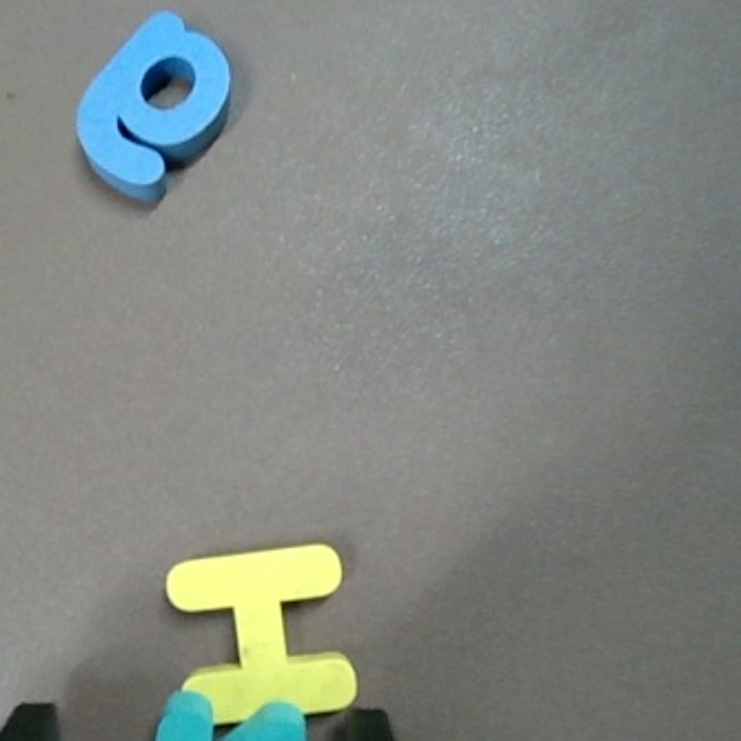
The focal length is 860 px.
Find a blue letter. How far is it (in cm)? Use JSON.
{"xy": [129, 140], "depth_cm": 16.9}
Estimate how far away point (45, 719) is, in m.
0.15
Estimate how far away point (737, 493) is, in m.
0.16
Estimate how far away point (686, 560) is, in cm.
15.9
